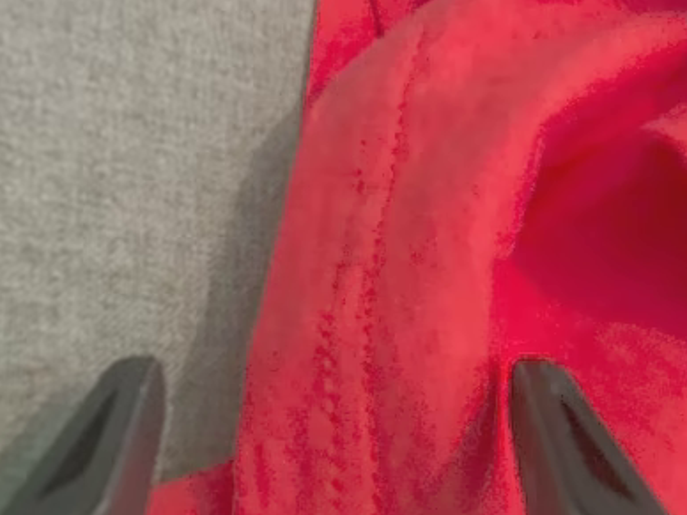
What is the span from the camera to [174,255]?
107mm

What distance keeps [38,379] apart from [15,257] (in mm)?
14

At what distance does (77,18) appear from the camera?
106 millimetres

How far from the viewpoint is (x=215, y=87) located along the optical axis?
0.116 m

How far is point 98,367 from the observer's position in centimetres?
9.9

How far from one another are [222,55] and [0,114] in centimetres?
3.2

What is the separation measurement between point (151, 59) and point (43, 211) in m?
0.026

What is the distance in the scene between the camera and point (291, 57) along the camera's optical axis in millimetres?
128

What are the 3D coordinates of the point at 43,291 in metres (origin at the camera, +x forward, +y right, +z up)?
(0.096, -0.034, -0.004)

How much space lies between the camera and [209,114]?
11.5 cm

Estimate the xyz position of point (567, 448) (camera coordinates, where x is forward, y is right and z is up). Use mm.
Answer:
(92, 24, -20)

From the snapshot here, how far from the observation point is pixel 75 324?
0.098m

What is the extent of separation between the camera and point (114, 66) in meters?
0.108

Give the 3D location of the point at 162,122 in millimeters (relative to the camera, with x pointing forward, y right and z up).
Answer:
(110, -23, 17)

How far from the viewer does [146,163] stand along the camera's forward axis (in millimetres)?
108
